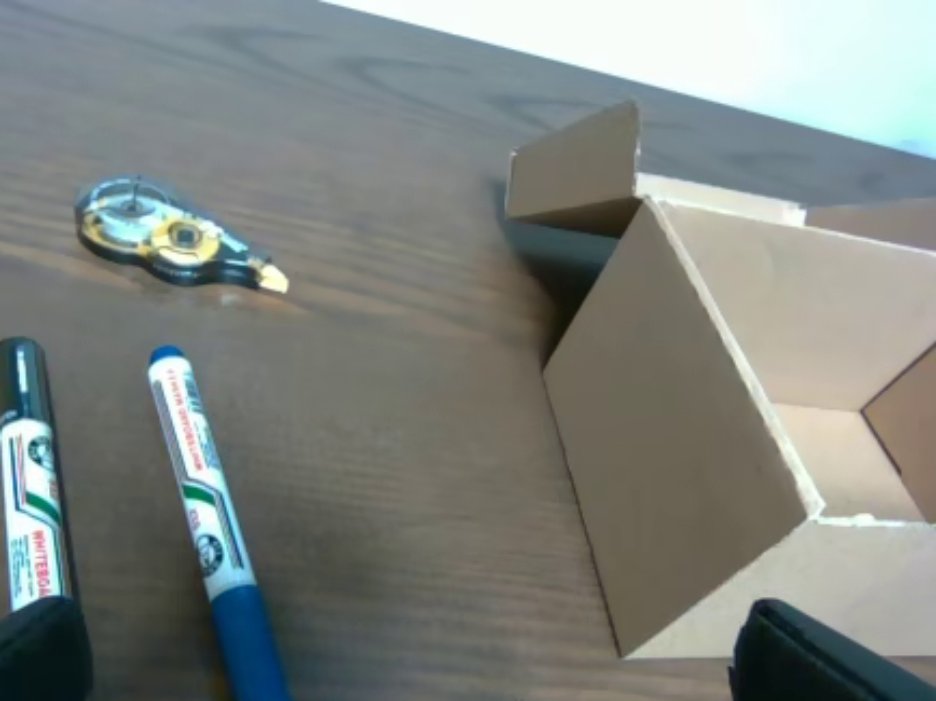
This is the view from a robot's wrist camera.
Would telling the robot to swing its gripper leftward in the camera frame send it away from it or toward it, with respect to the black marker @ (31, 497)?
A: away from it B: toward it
B: toward it
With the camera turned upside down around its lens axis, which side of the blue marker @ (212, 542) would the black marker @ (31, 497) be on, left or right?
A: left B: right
B: right
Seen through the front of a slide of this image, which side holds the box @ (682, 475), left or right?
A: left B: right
B: right
